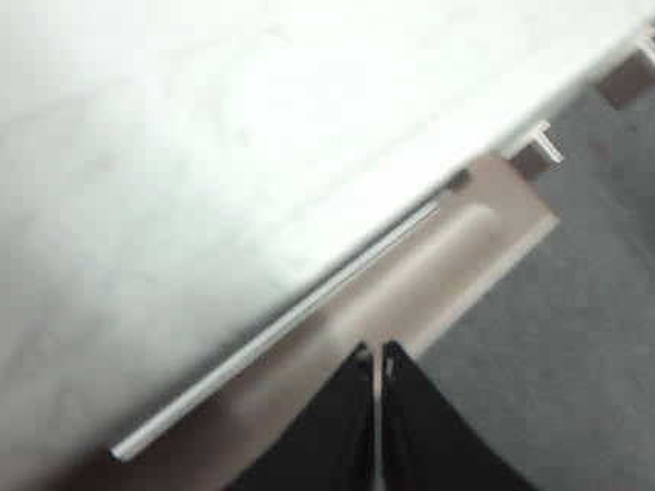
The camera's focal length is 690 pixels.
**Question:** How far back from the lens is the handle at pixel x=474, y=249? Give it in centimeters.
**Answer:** 17.2

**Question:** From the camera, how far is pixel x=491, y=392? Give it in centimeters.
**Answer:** 37.6

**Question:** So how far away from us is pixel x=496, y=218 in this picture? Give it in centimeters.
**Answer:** 17.7

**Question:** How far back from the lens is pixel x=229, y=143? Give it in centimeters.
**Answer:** 14.8

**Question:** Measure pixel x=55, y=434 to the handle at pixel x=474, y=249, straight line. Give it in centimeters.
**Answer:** 10.0

